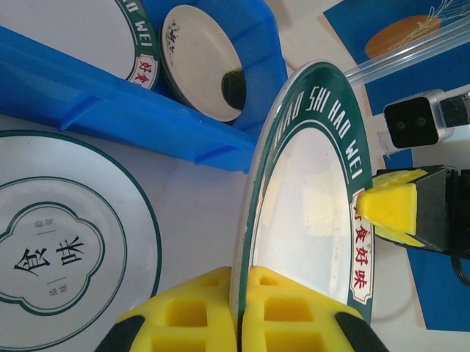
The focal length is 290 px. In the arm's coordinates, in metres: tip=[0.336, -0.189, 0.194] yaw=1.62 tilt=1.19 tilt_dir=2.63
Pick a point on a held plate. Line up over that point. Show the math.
Held plate: pixel (308, 199)
Where the gripper would land: (30, 301)
Offset right in the picture ≈ 0.064 m
Offset up in the picture ≈ 0.049 m
Picture right, in the arm's axes = (cos(yaw), sin(yaw)) = (cos(1.62), sin(1.62)) = (-0.049, 0.999)
Picture up, in the arm's axes = (-sin(yaw), cos(yaw)) = (-0.999, -0.049)
Move = offset right × picture right + offset up × picture up = 0.064 × (-0.049, 0.999) + 0.049 × (-0.999, -0.049) = (-0.052, 0.062) m
New position = tip + move = (0.336, -0.189) + (-0.052, 0.062) = (0.284, -0.127) m
Length of the move = √((-0.052)² + 0.062²) = 0.081 m
Lined up before the move (within 0.02 m)? 0.081 ≥ 0.02, so no
